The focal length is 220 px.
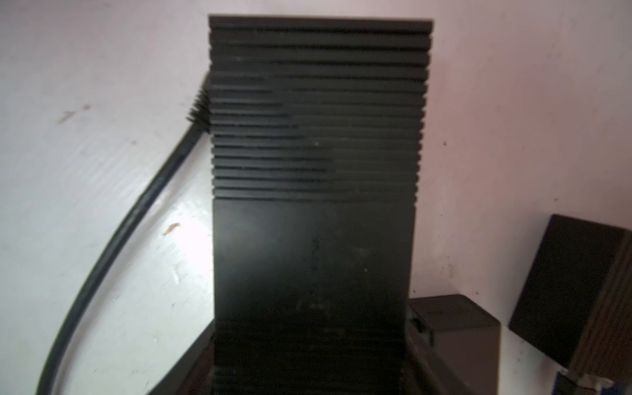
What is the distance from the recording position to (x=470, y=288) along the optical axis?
4.93 inches

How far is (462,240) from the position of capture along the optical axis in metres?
0.121

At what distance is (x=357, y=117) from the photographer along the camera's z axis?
0.068m

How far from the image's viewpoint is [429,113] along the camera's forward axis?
0.369 feet

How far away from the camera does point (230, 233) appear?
7.2 centimetres

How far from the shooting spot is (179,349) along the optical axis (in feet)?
0.403

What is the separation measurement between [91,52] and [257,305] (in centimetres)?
13.1

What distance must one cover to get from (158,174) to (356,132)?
91 millimetres

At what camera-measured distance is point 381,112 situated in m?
0.068

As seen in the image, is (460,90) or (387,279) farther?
(460,90)

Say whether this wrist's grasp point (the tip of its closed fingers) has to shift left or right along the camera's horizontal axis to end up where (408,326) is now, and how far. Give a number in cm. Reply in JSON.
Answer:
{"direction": "right", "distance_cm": 3.7}

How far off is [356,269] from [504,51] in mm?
128

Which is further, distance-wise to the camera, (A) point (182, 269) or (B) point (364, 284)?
(A) point (182, 269)

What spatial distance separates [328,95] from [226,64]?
3.2cm

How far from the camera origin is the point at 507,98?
113mm

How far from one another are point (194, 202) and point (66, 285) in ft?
0.263

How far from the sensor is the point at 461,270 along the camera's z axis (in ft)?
0.405

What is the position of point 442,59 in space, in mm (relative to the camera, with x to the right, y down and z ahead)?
(69, -64, 109)

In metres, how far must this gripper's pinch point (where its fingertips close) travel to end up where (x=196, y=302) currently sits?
0.063

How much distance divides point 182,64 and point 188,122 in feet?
0.082

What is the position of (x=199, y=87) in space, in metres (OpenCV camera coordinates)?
(-0.050, -0.048, 0.105)

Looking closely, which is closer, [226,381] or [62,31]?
[226,381]

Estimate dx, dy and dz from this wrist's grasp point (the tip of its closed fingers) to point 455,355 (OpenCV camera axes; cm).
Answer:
(7.0, 1.7, 0.6)

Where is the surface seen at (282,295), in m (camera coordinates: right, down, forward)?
(-0.007, 0.031, 0.074)

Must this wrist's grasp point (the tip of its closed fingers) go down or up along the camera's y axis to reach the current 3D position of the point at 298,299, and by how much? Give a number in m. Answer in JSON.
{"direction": "up", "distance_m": 0.018}
